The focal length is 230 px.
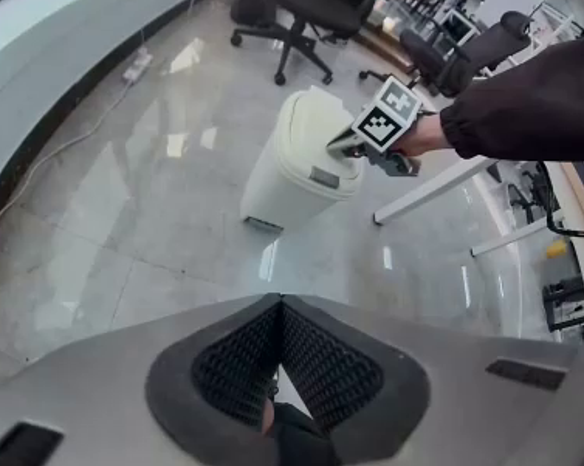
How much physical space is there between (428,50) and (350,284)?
1465 millimetres

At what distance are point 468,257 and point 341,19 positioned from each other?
1.52 m

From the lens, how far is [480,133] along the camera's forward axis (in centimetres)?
24.5

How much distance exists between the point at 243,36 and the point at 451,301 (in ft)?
6.22

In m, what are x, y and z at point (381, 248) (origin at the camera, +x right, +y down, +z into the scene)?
(0.386, 0.075, 1.003)

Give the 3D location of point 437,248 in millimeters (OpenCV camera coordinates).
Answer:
(783, 108, 1191)

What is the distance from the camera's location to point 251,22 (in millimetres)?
1115

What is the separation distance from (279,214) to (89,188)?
0.58 metres

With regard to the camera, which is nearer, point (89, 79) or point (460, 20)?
point (89, 79)

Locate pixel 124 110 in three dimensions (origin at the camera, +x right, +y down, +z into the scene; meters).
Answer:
(-0.615, -0.424, 0.655)

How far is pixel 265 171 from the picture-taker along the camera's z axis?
1.690 ft

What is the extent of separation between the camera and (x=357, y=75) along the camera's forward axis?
1.47 m

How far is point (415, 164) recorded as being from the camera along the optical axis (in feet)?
1.25

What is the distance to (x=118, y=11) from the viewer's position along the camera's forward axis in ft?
1.55

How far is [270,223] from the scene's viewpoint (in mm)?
716

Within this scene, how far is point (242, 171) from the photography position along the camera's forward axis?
812mm

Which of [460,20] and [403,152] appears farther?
[460,20]

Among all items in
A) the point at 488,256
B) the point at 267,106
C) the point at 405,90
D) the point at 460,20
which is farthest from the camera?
the point at 460,20

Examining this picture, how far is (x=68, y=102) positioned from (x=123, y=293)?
671 mm

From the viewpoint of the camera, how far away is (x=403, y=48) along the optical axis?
113.0cm

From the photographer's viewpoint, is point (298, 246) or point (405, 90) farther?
point (298, 246)

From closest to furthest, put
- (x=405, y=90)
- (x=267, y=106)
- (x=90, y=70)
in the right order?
1. (x=405, y=90)
2. (x=90, y=70)
3. (x=267, y=106)

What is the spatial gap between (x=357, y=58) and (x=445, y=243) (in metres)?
1.61
